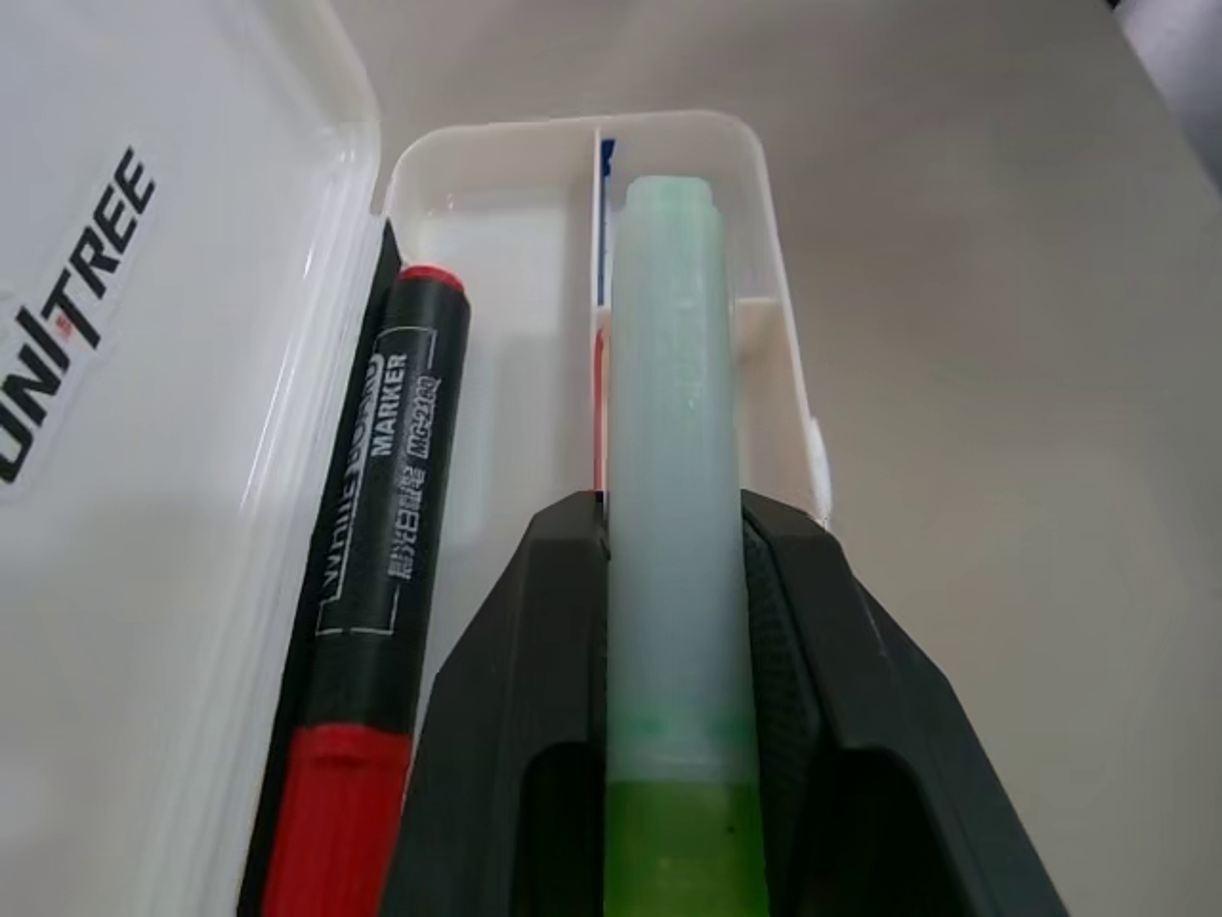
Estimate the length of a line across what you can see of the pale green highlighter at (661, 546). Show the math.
Real span ≈ 1.4 cm
Opposite edges: (610, 546), (741, 546)
Apparent span = 741 − 610 = 131 px
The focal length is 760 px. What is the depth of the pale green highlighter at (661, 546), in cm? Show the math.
Depth = focal length × real span ÷ apparent span = 760 × 1.4 ÷ 131 = 8.1 cm
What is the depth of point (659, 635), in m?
0.08
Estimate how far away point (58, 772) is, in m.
0.09
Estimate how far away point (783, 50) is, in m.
0.22
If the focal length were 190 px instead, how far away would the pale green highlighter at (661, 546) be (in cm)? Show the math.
Depth = focal length × real span ÷ apparent span = 190 × 1.4 ÷ 131 = 2.0 cm
